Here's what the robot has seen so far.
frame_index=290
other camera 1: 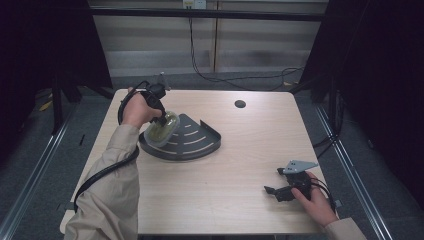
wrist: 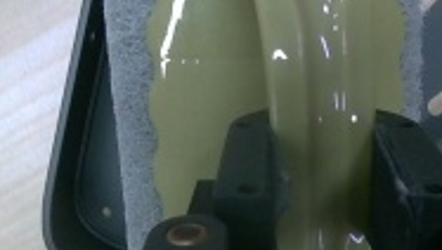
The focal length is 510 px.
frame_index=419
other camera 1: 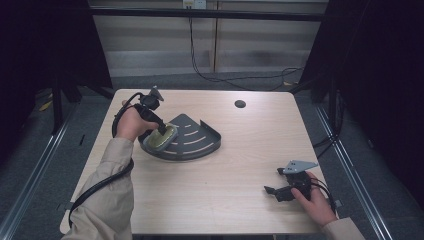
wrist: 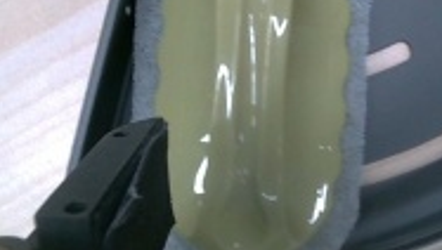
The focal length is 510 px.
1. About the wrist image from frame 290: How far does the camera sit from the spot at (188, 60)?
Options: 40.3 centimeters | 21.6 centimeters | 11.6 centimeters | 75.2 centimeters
11.6 centimeters
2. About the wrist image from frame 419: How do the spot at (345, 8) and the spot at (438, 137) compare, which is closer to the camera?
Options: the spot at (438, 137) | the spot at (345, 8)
the spot at (345, 8)
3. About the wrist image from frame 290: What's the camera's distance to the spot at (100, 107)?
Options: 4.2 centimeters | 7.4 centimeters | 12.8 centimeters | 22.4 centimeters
22.4 centimeters
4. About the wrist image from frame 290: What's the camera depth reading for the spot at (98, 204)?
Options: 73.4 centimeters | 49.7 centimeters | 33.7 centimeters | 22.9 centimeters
22.9 centimeters
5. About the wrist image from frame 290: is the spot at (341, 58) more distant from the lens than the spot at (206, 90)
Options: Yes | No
No
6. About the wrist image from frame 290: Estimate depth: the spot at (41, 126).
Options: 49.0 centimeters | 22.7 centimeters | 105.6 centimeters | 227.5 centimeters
22.7 centimeters
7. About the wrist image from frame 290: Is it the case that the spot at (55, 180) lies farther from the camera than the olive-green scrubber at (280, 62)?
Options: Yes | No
Yes
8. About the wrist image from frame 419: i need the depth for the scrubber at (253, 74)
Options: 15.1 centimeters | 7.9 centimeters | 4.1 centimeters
15.1 centimeters
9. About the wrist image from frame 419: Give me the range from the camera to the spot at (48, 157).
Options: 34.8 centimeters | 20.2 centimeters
20.2 centimeters
